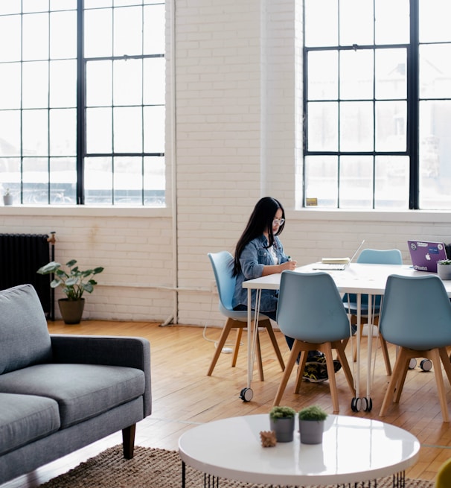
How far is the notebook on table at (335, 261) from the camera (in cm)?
582.4
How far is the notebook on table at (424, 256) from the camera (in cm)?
539.8
